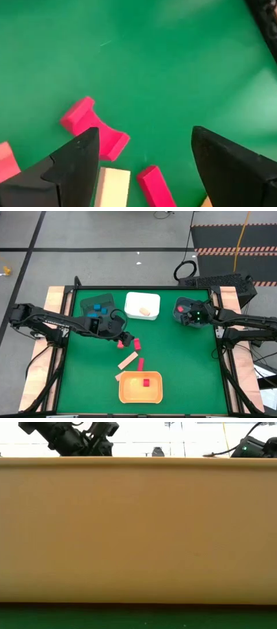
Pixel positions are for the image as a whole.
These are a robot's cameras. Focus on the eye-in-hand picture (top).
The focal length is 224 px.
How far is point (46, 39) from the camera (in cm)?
21.9
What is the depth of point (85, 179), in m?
0.082
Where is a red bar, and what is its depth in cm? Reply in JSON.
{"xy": [158, 193], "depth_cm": 24.6}
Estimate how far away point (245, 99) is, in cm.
38.2
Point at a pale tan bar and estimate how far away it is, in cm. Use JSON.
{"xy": [110, 193], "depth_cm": 22.0}
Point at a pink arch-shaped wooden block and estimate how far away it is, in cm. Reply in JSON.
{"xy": [106, 138], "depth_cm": 22.3}
